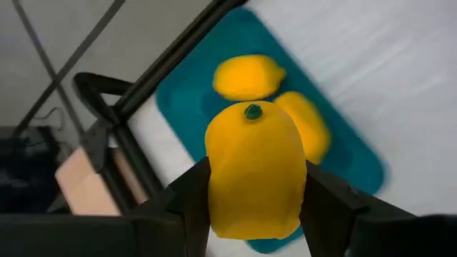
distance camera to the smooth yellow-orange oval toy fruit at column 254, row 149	83 mm
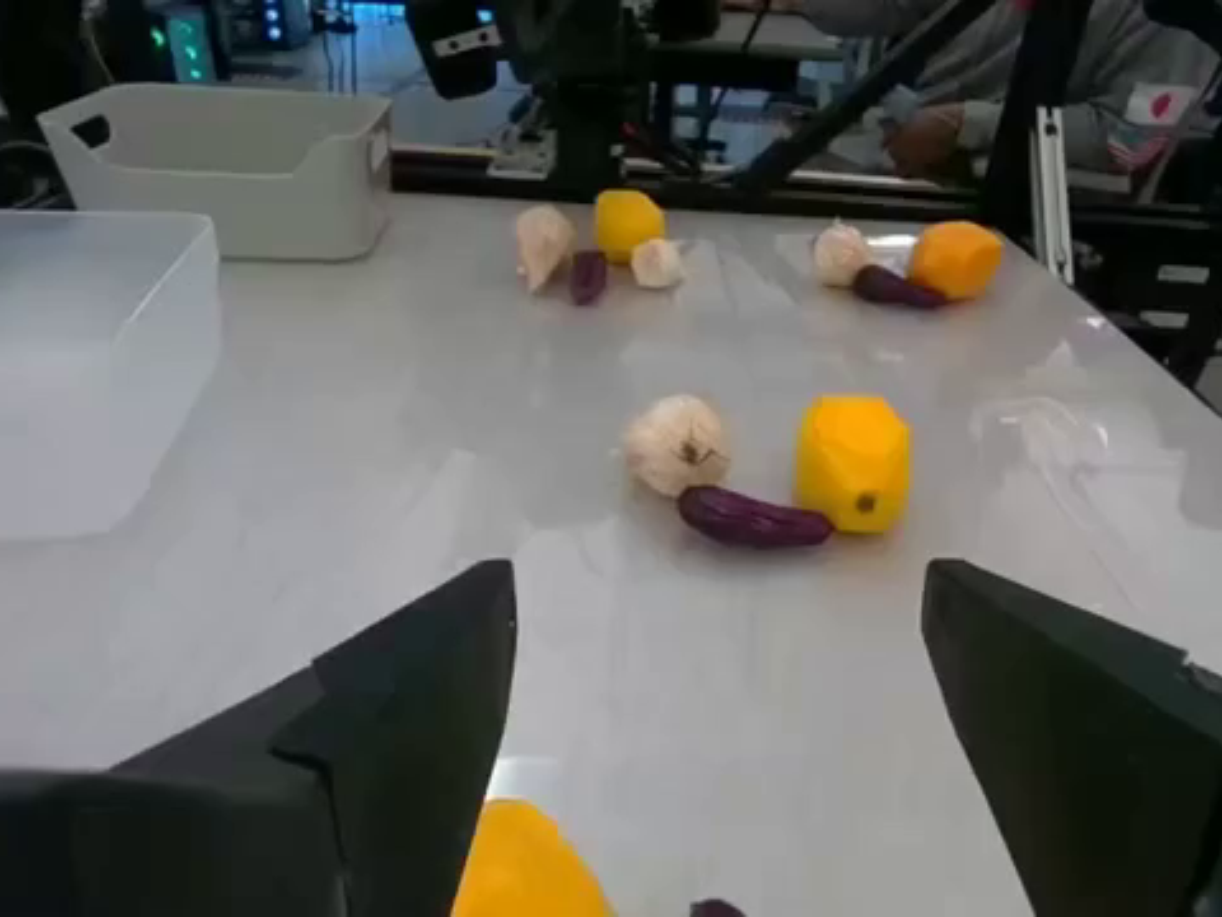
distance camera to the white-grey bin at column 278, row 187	516 mm
